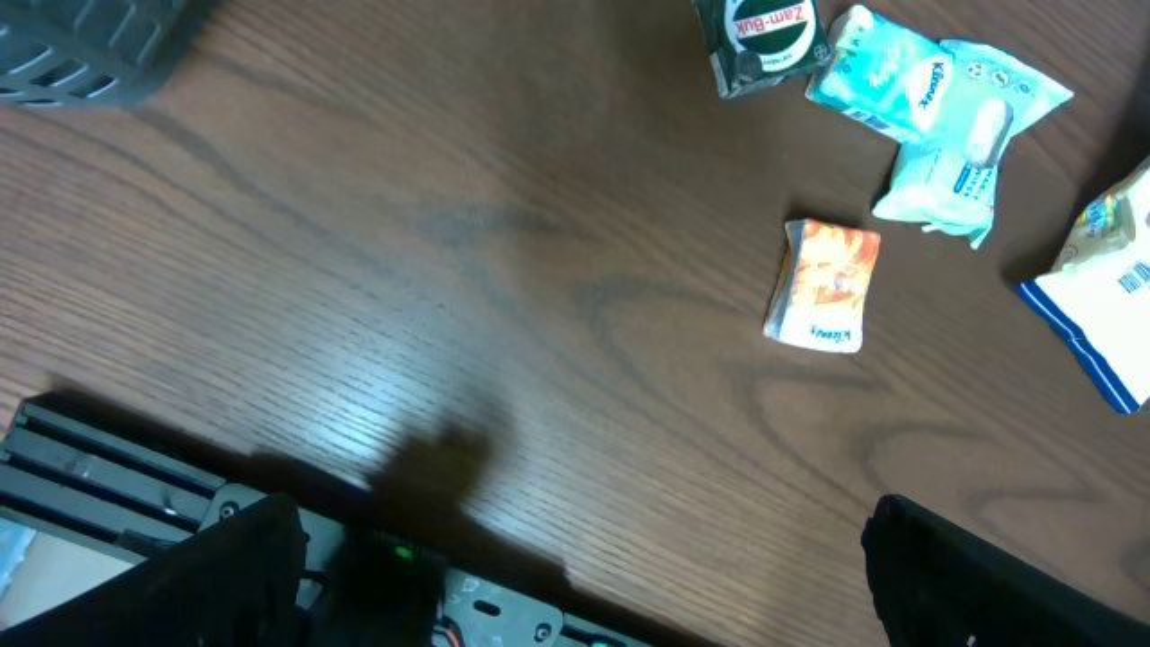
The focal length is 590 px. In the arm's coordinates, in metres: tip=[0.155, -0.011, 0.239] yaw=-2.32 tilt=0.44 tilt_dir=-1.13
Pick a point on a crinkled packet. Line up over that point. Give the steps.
Crinkled packet: pixel (832, 254)
Spot straight below the gripper: (503, 359)
Gap right in the image ≈ 0.186 m
Gap up in the image ≈ 0.063 m
Image right, in the arm's axes = (cos(yaw), sin(yaw)) = (cos(-2.32), sin(-2.32)) = (-0.681, -0.732)
Image up, in the arm's axes = (-sin(yaw), cos(yaw)) = (0.732, -0.681)
Move = gap right × image right + gap up × image up = 0.186 × (-0.681, -0.732) + 0.063 × (0.732, -0.681) = (-0.081, -0.179) m
Goal = tip + move = (0.155, -0.011) + (-0.081, -0.179) = (0.074, -0.190) m
Length of the move = √((-0.081)² + (-0.179)²) = 0.196 m
Lined up already (within 0.02 m)? 0.196 ≥ 0.02, so no
